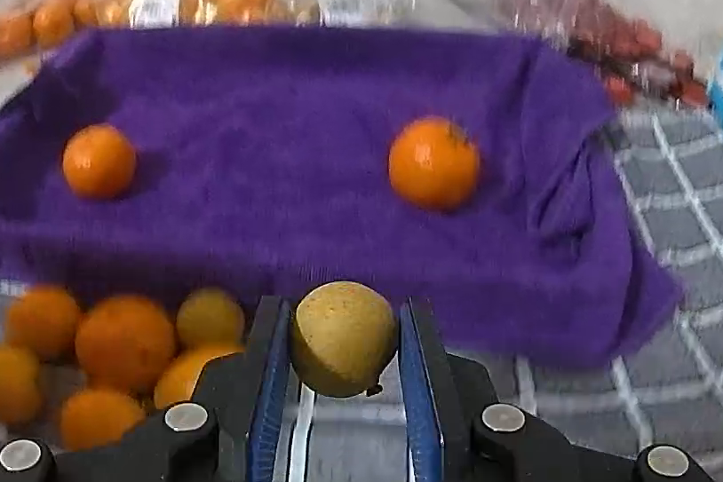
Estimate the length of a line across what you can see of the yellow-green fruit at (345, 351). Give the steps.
Actual span ≈ 2.5 cm
Edges: (345, 281), (345, 398)
Span in pixels = 398 - 281 = 117 px
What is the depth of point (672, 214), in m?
0.262
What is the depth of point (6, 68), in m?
0.419
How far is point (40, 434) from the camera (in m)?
0.179
